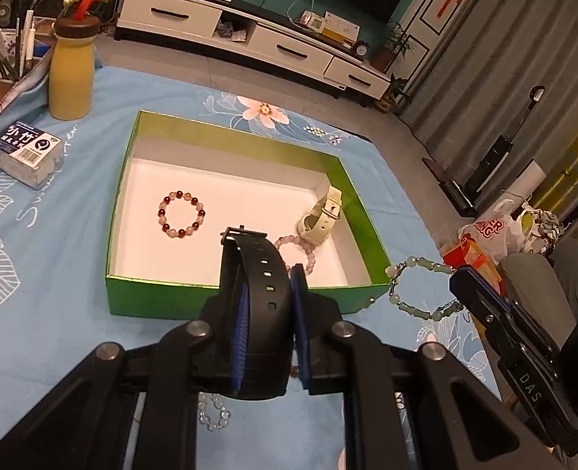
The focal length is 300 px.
Judge whether the point at (379, 211) lies more than 10 inches away from the camera. -> Yes
From this vantage point, how far off is the point at (151, 312) in inches? -> 8.7 inches
What's the camera's distance to the point at (351, 261) in inches? -> 14.5 inches
What is the depth value of the point at (119, 118) in inches? -> 13.7 inches
Roughly how far is the point at (238, 408) from the point at (203, 215) in the actual scene in inches? -> 8.1 inches
